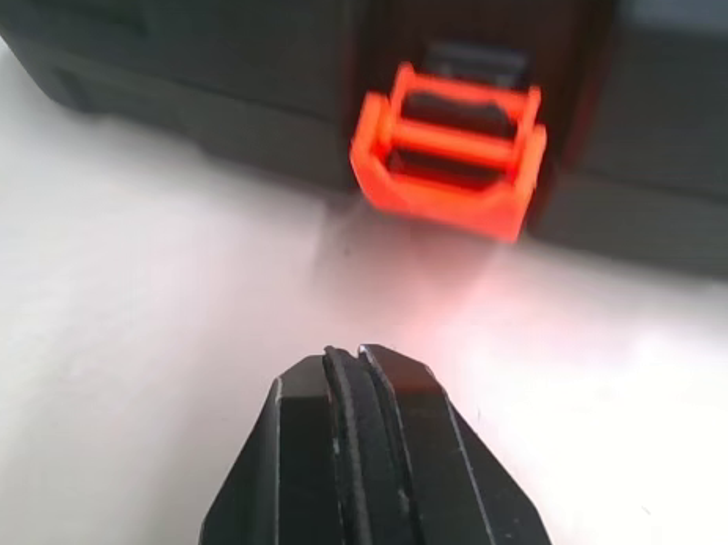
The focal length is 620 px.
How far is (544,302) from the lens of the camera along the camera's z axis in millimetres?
119

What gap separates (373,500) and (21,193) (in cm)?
11.8

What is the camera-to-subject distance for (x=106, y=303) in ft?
0.396

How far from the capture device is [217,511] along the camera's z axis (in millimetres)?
63

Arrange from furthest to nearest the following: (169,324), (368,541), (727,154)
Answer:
(169,324) > (727,154) > (368,541)

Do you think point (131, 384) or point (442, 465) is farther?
point (131, 384)

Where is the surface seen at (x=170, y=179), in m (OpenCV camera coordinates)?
(-0.043, -0.021, 0.136)

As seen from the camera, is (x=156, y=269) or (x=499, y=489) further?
(x=156, y=269)

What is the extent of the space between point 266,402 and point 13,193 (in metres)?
0.097

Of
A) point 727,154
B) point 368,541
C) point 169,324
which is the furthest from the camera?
point 169,324

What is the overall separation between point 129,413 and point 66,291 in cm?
3.2

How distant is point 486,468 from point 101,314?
8.5 cm

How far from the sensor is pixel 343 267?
0.124m

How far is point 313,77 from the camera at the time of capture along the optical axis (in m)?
0.104

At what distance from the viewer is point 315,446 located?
6.5cm

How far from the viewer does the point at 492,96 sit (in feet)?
0.325

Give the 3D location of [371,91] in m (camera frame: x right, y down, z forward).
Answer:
(0.001, -0.031, 0.109)

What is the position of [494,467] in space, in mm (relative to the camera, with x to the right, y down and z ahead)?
(14, 21, 69)

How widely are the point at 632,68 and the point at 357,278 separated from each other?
2.30 inches

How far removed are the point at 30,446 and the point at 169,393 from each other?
27 mm

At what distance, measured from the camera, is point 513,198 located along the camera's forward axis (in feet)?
0.311

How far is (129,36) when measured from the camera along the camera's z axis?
0.111 metres
